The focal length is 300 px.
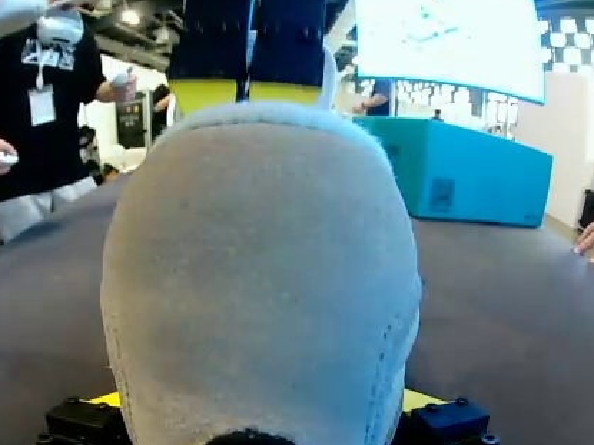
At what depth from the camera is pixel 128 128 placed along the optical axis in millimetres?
4042

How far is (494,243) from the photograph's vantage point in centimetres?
33.8

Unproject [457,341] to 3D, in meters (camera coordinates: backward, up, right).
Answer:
(-0.167, -0.073, 0.108)

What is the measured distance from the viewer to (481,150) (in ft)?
1.239

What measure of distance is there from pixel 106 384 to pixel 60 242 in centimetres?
28.8

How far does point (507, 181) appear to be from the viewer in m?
0.398

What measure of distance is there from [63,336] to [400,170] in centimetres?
47.1

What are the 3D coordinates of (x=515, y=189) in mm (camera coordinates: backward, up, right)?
(-405, 72, 364)

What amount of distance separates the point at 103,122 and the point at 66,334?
467.1 cm

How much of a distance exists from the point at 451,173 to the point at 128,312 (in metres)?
0.431

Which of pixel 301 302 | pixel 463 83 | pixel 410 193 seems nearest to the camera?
pixel 301 302

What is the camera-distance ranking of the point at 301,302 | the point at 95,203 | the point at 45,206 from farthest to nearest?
the point at 45,206 → the point at 95,203 → the point at 301,302

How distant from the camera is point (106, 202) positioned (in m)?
0.489

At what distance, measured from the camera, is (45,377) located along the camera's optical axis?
0.113 meters

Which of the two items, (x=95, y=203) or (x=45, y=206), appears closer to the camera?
(x=95, y=203)

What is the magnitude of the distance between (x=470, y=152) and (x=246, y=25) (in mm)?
403

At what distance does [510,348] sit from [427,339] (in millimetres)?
67

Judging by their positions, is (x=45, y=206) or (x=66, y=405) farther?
(x=45, y=206)

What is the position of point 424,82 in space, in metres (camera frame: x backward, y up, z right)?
(-1.386, 0.769, 0.679)

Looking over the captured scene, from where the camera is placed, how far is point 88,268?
0.244 m

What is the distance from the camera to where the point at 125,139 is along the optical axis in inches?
159.74

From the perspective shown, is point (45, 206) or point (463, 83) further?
point (463, 83)

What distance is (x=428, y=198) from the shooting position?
397mm
